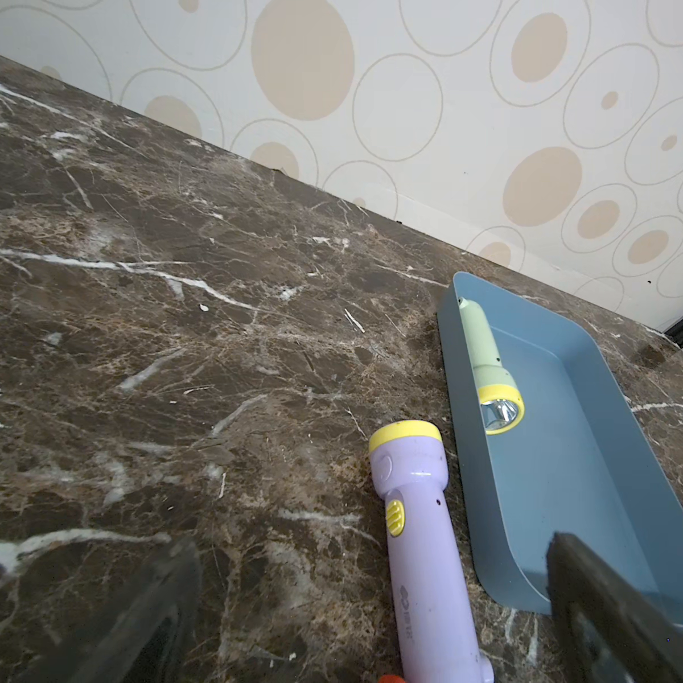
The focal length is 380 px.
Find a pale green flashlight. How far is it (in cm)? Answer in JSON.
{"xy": [500, 396], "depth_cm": 28.2}
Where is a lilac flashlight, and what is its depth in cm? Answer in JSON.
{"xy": [439, 646], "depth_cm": 16.9}
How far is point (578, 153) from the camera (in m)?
0.490
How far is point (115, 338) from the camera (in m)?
0.223
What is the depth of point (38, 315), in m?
0.212
